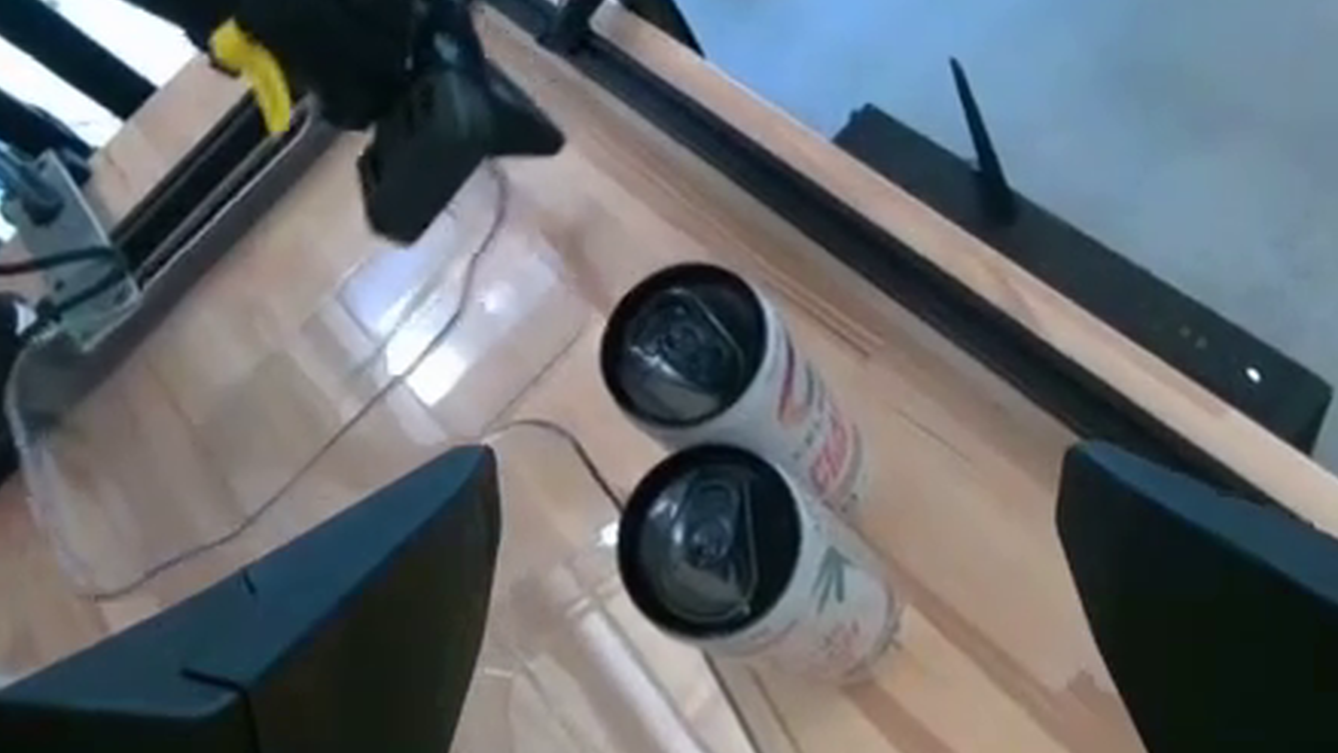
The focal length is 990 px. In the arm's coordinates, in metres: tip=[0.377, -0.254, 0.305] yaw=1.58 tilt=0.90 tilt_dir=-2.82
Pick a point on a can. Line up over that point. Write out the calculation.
Can: at (751, 574)
Spot straight below the gripper: (1023, 725)
Offset right in the picture ≈ -0.054 m
Offset up in the picture ≈ 0.027 m
Picture right, in the arm's axes = (cos(yaw), sin(yaw)) = (cos(1.58), sin(1.58)) = (-0.009, 1.000)
Picture up, in the arm's axes = (-sin(yaw), cos(yaw)) = (-1.000, -0.009)
Move = offset right × picture right + offset up × picture up = -0.054 × (-0.009, 1.000) + 0.027 × (-1.000, -0.009) = (-0.027, -0.054) m
New position = tip + move = (0.377, -0.254) + (-0.027, -0.054) = (0.350, -0.308) m
Distance to move = √((-0.027)² + (-0.054)²) = 0.060 m
Lined up before moving (within 0.02 m)? 0.060 ≥ 0.02, so no
